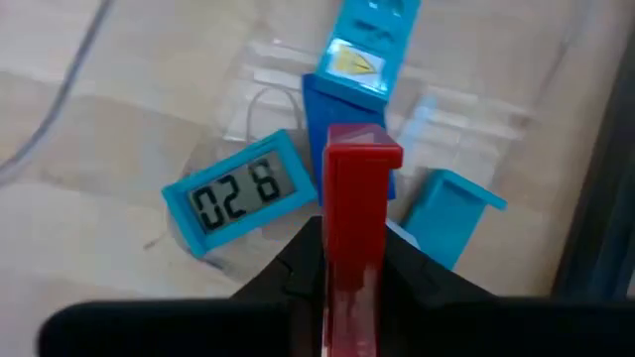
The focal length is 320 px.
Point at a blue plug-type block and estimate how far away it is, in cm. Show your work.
Location: (362, 58)
Opposite edges: (332, 32), (403, 58)
Apparent size = √((403 - 332)² + (58 - 32)²) = 76 px
Physical size ≈ 3.1 cm
Distance = focal length · physical size / apparent size = 320 · 3.1 / 76 = 13.1 cm
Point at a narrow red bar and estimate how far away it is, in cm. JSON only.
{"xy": [362, 153], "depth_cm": 6.5}
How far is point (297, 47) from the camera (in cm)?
15.7
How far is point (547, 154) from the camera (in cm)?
16.9
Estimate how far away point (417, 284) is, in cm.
6.3
